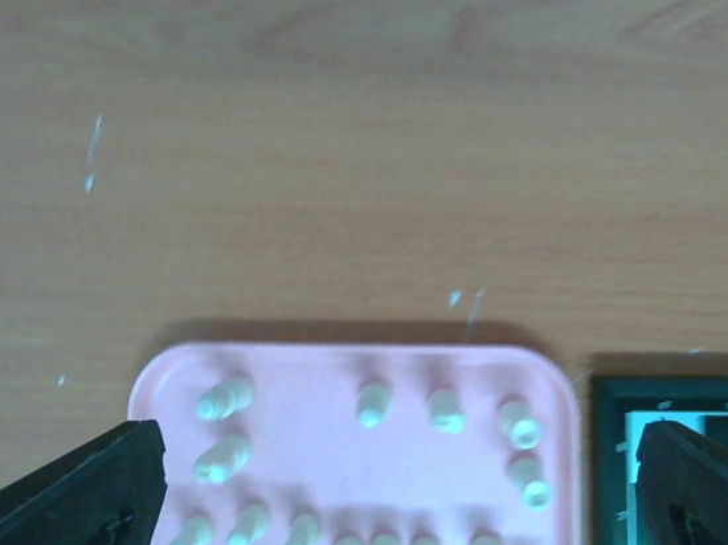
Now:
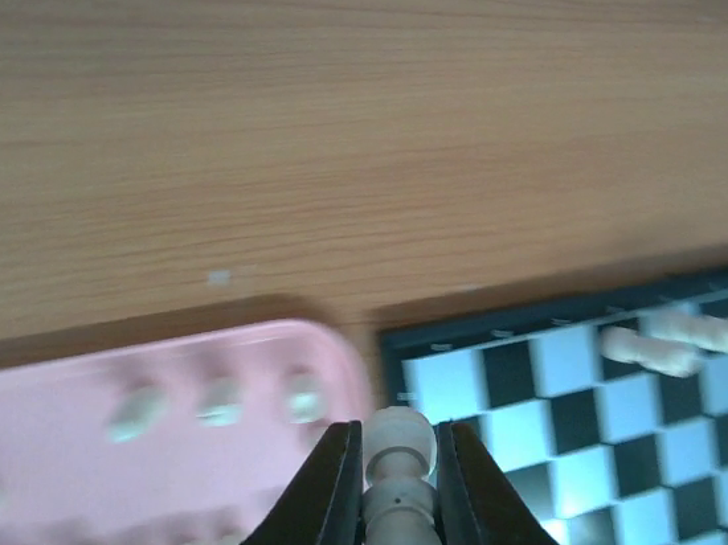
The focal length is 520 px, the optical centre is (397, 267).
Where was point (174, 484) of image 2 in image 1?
[386, 477]
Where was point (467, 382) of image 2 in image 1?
hidden
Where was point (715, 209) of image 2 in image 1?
out of view
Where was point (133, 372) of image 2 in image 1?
[369, 368]
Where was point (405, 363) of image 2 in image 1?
[627, 414]
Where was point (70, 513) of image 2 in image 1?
[299, 479]
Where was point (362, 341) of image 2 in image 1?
[581, 383]
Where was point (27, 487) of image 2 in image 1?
[271, 447]
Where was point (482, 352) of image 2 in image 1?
[710, 419]
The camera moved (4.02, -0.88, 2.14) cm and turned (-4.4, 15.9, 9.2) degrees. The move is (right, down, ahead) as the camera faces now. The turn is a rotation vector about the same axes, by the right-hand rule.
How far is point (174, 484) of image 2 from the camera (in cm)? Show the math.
In image 1: (386, 477)
Lens distortion: small
Without the rotation = (386, 477) rotated by (4.4, -15.9, -9.2) degrees = (272, 449)
Disparity in x = 272 − 174 = 98 px
Pixels from centre = 272 − 397 = -125 px
Depth = (focal length × move right − pixels from centre × move ahead) / disparity = (520 × 4.02 − (-125) × 2.14) / 98 = (2090.4 − (-267.5)) / 98 = 2357.9 / 98 = 24.1 cm
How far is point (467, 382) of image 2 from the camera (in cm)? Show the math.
In image 1: hidden, so can't triangulate
Estimated depth ≈ 25.0 cm
